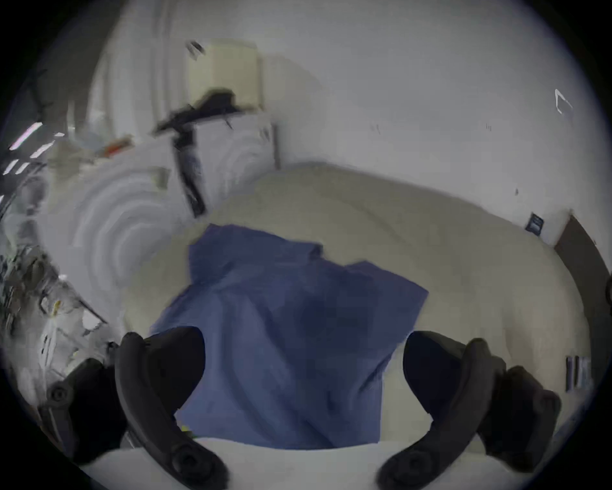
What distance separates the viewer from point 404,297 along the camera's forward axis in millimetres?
330

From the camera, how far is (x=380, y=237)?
47.7 centimetres

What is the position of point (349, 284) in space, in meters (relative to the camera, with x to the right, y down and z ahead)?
(0.089, 0.080, 0.361)

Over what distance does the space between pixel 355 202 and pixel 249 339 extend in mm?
546

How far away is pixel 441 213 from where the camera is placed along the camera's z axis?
591mm

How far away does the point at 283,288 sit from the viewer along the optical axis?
1.172ft

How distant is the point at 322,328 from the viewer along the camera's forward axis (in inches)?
11.52

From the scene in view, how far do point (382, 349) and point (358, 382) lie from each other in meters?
0.07

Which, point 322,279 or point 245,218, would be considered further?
point 245,218

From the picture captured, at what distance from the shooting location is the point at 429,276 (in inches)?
14.44

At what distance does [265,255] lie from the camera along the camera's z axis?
0.42 metres

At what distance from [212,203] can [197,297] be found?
532 millimetres

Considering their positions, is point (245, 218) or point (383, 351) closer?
point (383, 351)

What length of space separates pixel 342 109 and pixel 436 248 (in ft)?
2.90

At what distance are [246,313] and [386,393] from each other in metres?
0.28

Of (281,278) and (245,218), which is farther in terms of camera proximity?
(245,218)

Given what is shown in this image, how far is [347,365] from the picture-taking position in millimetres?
241

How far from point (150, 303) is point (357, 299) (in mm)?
466

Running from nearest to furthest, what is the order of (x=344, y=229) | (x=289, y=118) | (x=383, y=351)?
1. (x=383, y=351)
2. (x=344, y=229)
3. (x=289, y=118)

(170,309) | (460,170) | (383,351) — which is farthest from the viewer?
(460,170)

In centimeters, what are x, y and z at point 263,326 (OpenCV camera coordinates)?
(-7.4, 14.2, 29.3)

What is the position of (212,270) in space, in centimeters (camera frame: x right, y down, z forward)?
(-21.8, 6.0, 39.1)

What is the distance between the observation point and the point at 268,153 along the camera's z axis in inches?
39.64
